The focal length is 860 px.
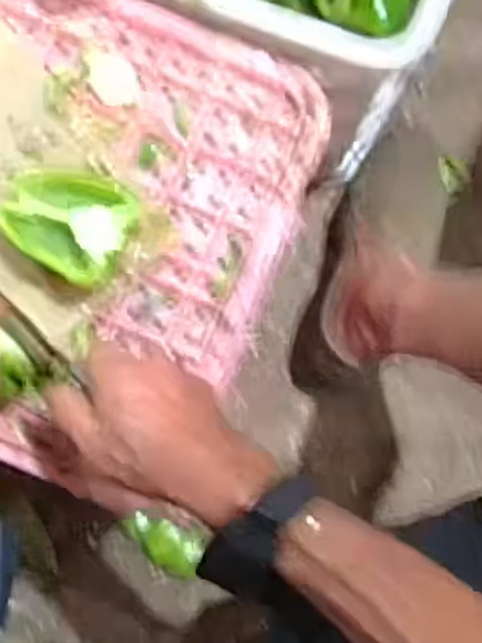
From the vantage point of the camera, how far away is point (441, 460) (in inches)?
34.61

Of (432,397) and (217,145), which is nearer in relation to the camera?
(217,145)

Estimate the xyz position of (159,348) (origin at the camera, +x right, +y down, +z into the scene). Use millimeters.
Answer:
(-60, 21, 621)

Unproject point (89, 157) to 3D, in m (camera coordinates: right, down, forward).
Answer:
(-0.110, -0.116, 0.638)

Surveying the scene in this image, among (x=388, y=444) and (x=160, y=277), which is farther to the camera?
(x=388, y=444)

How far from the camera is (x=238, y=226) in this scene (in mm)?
639

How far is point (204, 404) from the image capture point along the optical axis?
51.3 centimetres

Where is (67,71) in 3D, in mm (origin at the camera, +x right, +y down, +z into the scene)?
(-127, -178, 647)

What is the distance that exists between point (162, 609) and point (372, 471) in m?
0.256

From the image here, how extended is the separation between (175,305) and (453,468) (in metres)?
0.400

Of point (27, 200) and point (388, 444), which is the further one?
point (388, 444)

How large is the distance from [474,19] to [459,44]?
0.098 feet

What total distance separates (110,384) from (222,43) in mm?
282

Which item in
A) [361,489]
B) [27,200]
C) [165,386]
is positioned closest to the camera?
[165,386]

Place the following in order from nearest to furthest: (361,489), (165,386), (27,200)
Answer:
(165,386), (27,200), (361,489)

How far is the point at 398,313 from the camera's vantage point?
0.762 meters

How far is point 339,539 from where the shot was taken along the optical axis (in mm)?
442

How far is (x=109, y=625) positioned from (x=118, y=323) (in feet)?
1.262

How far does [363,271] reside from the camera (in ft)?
2.658

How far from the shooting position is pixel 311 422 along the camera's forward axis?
875 millimetres

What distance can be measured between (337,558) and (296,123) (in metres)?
0.339

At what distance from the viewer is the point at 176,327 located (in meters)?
0.631

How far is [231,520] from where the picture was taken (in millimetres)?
466
